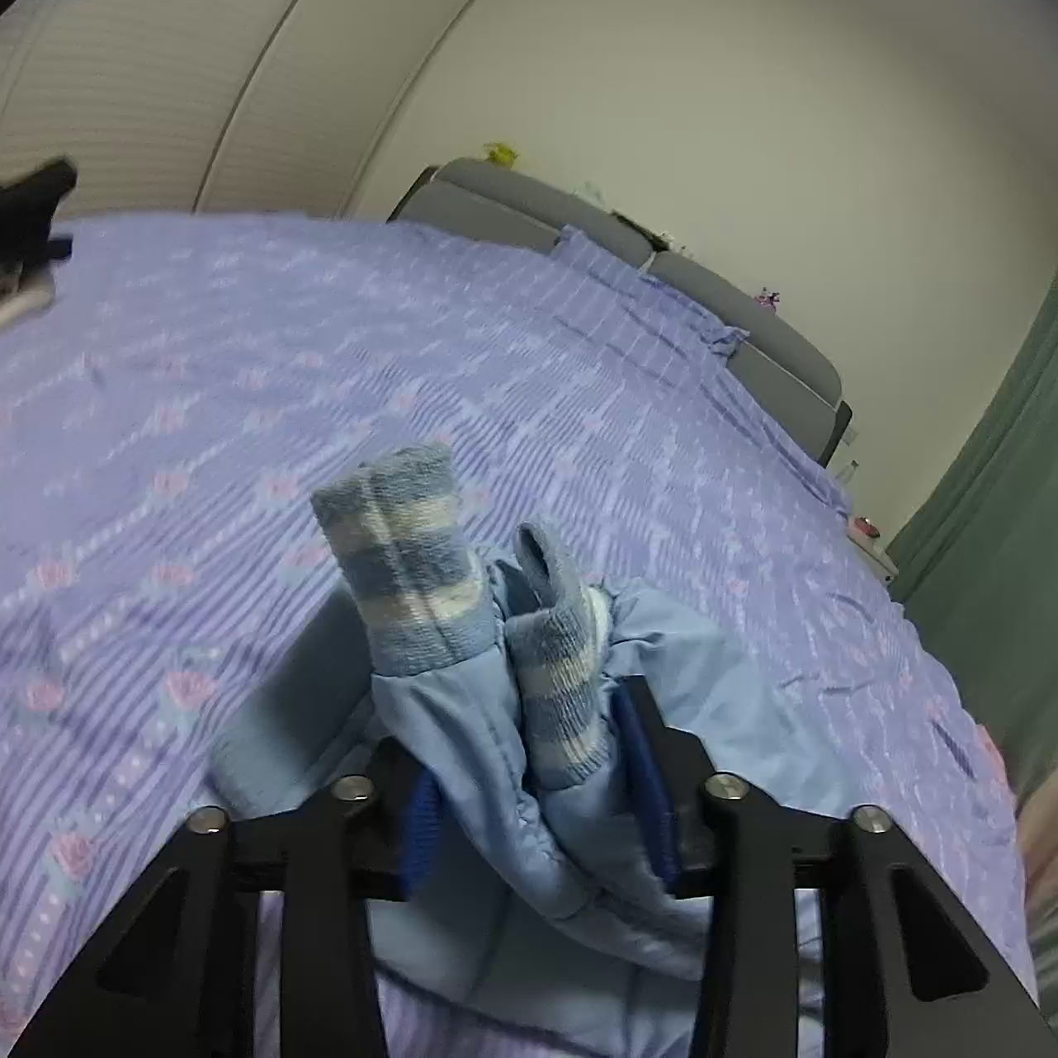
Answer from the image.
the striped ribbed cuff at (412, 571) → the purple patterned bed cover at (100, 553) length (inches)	7.8
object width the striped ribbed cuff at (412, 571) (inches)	0.8
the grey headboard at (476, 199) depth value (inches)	56.7
